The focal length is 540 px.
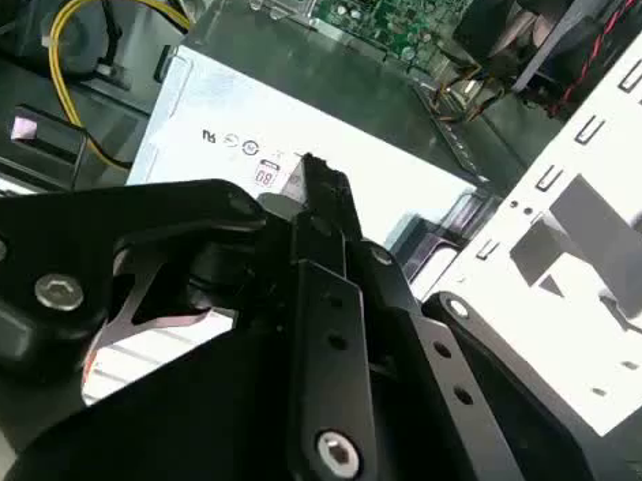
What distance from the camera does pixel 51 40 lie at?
0.833 ft

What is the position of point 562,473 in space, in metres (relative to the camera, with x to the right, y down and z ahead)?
(0.038, 0.037, 0.089)

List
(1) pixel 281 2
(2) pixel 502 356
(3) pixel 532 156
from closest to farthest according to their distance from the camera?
(2) pixel 502 356
(3) pixel 532 156
(1) pixel 281 2

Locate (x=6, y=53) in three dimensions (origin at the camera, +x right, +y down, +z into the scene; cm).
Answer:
(-20.2, -12.0, 32.5)

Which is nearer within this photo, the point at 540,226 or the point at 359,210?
the point at 359,210

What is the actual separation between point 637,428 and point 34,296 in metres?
2.226

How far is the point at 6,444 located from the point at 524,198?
0.198 metres

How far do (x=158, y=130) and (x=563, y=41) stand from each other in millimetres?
155

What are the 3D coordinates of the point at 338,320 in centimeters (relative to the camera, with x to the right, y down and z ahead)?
(0.3, 1.3, 8.8)

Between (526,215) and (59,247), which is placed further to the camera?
(526,215)

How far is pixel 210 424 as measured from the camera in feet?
0.231

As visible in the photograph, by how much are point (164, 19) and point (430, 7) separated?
0.532 feet

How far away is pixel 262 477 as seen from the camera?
6.7 cm

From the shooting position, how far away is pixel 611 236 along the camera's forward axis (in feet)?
1.108

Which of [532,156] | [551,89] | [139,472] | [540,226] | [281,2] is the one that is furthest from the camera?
[540,226]

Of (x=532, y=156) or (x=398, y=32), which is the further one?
(x=398, y=32)

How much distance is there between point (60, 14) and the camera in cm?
25.5

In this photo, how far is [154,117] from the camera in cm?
20.7

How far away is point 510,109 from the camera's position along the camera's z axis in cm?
27.5

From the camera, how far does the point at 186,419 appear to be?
0.229 ft

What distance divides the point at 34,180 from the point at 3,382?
6.81 inches

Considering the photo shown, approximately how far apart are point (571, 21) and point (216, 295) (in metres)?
0.162

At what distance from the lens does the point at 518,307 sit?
0.479 m
